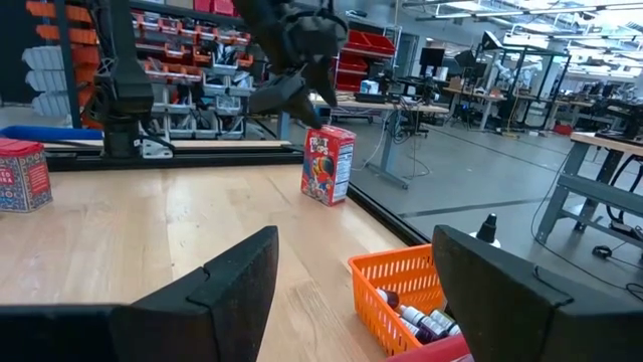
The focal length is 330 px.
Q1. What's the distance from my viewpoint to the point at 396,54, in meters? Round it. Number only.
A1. 5.34

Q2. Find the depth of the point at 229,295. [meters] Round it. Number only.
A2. 0.07

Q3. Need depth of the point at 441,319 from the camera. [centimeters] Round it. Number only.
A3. 30

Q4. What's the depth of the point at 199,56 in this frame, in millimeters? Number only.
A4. 2010

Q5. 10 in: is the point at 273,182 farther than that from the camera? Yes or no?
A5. yes

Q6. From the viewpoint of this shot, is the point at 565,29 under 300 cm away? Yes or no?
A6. no

